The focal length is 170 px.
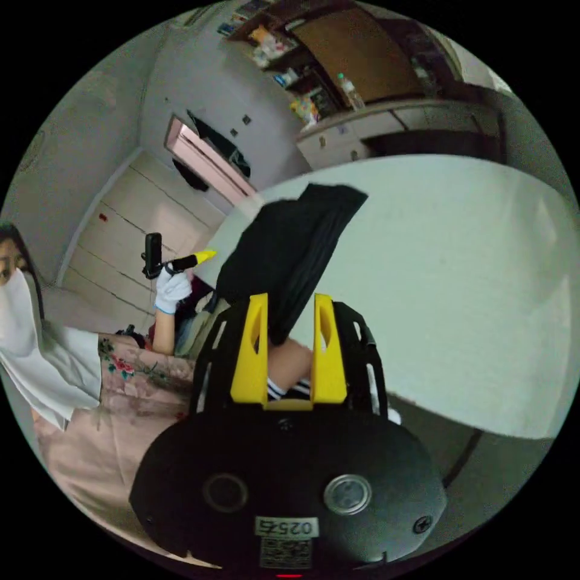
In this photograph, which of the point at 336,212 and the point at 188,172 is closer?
the point at 336,212

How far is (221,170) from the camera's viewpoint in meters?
2.334

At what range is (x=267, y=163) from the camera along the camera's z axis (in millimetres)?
1718

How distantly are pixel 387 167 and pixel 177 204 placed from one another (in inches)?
142.62

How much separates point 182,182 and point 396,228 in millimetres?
3832

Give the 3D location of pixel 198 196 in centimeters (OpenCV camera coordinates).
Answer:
(-188.8, -198.3, 277.4)

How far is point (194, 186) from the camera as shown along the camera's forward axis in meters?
2.418

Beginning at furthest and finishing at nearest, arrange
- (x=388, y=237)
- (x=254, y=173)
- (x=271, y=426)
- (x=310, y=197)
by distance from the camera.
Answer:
1. (x=254, y=173)
2. (x=310, y=197)
3. (x=388, y=237)
4. (x=271, y=426)

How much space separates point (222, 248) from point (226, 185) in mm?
2818

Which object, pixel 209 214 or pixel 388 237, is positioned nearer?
pixel 388 237

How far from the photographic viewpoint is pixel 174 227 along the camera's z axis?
8.672 ft

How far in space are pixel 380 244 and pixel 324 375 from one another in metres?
0.230

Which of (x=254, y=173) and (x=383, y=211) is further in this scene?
(x=254, y=173)

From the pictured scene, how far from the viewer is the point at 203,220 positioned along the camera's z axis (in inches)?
118.10

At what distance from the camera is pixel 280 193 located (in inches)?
20.65

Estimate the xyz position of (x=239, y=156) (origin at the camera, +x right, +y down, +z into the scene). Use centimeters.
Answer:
(-68.0, -177.9, 169.5)

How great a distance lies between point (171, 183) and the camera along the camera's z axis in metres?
2.333

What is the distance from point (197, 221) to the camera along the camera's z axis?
291.9 cm

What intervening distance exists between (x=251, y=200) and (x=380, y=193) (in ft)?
1.978

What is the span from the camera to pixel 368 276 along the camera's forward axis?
22.6 centimetres

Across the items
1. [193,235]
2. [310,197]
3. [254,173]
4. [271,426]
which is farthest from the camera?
[193,235]

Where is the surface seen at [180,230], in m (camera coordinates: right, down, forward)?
(-2.170, -1.259, 2.736)

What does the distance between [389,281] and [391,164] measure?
302 millimetres
